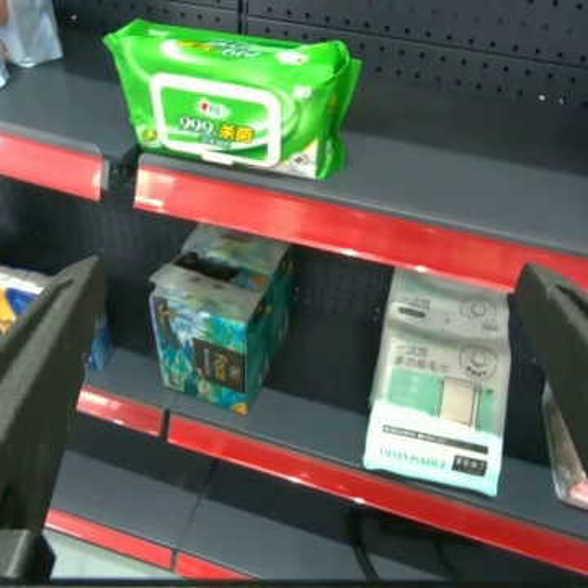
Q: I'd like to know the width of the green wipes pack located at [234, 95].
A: About 11 cm
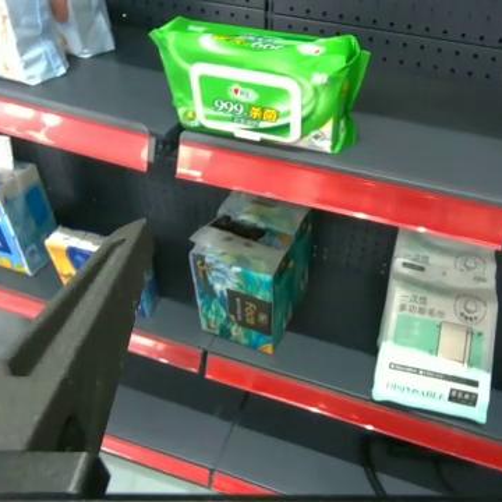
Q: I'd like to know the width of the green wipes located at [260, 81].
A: About 11 cm
